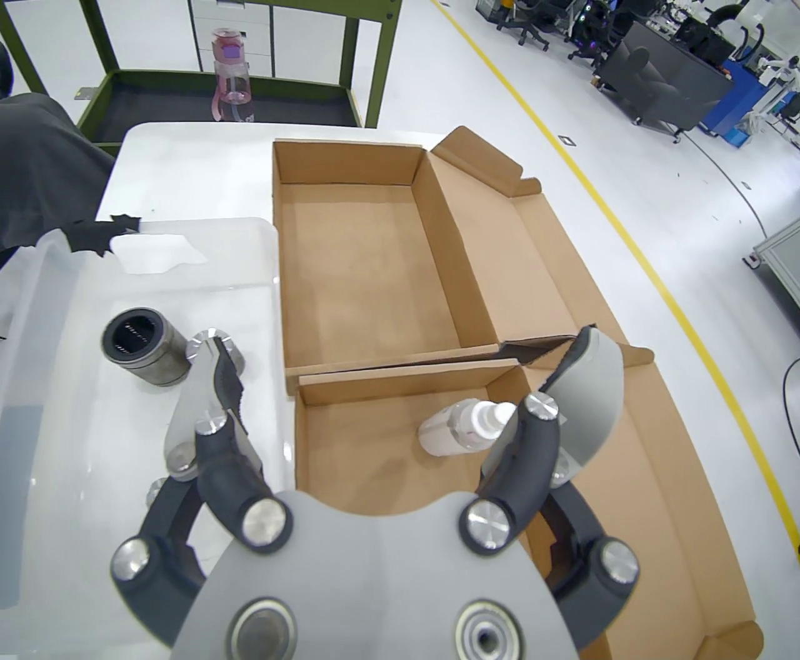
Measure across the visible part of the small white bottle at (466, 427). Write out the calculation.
Actual size ~ 4.1 cm
Opposite edges: (463, 399), (470, 453)
Apparent size = sqrt((470 - 463)**2 + (453 - 399)**2) = 54 px
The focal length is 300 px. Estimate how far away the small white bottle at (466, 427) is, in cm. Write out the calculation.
Distance from the camera = focal length * actual size / apparent size = 300 * 4.1 / 54 = 22.8 cm
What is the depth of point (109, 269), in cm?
28.5
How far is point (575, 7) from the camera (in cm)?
291.4
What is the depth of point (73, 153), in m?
0.39
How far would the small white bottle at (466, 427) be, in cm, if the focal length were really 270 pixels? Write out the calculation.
Distance from the camera = focal length * actual size / apparent size = 270 * 4.1 / 54 = 20.5 cm
